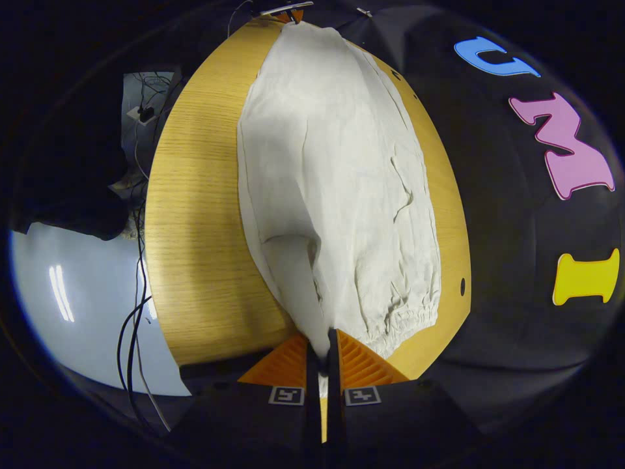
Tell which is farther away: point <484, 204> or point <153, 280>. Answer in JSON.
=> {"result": "point <484, 204>"}
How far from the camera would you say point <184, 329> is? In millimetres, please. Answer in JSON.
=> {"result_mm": 108}
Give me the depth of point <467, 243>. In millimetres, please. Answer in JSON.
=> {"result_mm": 523}
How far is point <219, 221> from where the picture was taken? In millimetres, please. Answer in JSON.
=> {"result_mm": 138}
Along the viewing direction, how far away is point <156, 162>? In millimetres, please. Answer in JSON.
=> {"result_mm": 110}
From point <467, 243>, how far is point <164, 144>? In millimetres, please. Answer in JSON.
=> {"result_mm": 734}
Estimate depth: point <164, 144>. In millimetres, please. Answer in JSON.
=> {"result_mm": 114}
